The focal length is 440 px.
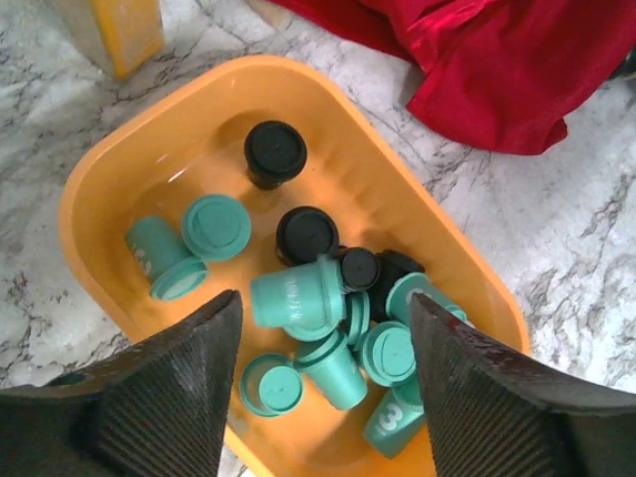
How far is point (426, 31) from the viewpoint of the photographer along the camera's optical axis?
31.7 cm

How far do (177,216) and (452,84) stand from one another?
215 mm

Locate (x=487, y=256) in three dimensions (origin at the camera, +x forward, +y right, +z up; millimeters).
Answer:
(323, 128, -14)

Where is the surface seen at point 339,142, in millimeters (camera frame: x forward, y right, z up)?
(264, 13, 58)

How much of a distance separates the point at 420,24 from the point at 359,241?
0.17 m

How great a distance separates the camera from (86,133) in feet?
0.87

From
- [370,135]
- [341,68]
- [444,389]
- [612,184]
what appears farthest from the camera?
[612,184]

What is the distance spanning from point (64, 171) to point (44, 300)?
0.248 feet

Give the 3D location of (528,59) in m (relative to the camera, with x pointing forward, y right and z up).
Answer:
(0.331, 0.163, 0.138)

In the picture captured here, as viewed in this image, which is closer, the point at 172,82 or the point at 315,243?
the point at 315,243

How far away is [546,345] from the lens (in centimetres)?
32.3

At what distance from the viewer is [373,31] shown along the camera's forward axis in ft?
1.08

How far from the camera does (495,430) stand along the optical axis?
73 mm

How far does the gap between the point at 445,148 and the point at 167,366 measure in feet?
0.96

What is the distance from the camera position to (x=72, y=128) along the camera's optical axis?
265mm

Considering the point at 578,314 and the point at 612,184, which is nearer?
the point at 578,314

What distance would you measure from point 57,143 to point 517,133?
1.004ft

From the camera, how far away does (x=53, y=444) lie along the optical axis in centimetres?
5.1

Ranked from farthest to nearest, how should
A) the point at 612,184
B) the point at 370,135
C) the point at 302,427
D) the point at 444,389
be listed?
the point at 612,184 → the point at 302,427 → the point at 370,135 → the point at 444,389

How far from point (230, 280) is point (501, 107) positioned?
0.23m

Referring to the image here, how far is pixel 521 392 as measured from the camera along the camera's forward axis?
6.7cm

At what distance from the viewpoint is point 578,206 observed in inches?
14.02

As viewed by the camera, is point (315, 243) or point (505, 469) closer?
point (505, 469)
